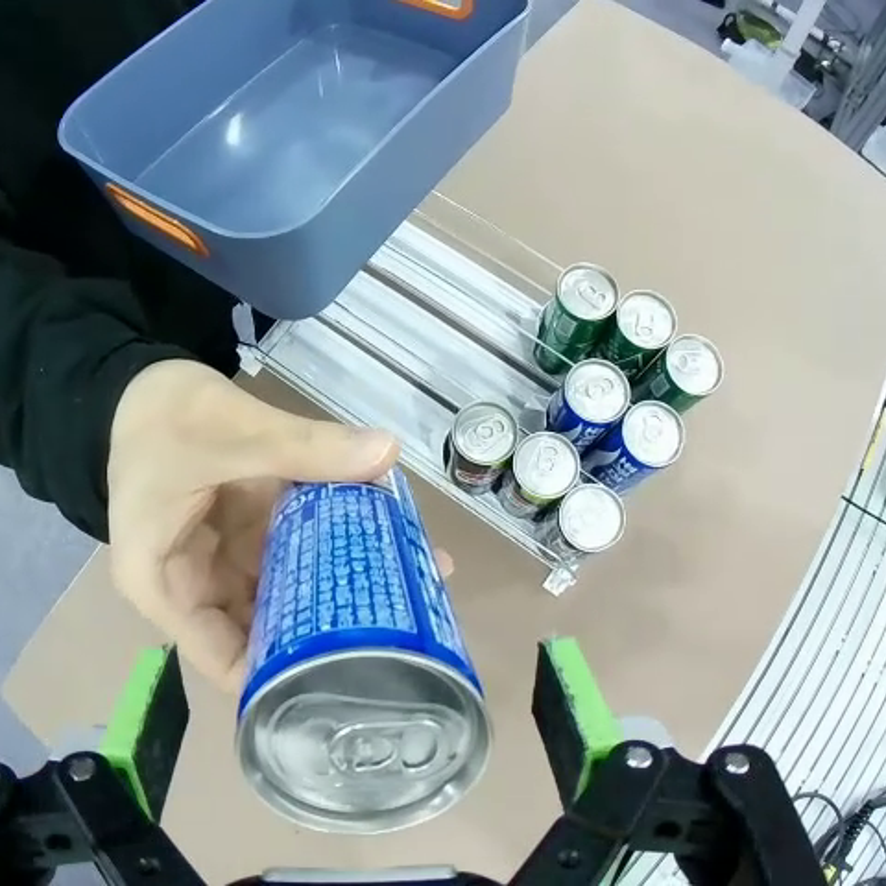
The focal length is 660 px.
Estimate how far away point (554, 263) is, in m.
0.67
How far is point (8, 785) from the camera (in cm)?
8.4
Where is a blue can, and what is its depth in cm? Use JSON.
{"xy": [355, 650], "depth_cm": 11.8}
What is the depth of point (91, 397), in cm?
26.1
